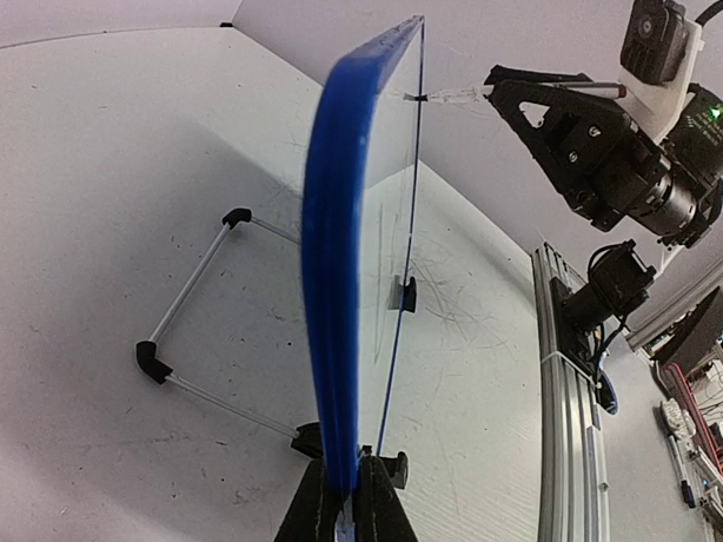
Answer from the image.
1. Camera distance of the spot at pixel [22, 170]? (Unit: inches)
8.6 in
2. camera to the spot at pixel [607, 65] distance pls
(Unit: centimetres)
51.8 cm
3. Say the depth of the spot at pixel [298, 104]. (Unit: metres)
0.555 m
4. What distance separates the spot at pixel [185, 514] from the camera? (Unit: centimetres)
15.9 cm
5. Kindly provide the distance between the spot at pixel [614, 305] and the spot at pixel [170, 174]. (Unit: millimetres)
553 mm
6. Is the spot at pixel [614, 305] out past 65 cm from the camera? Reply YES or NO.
NO
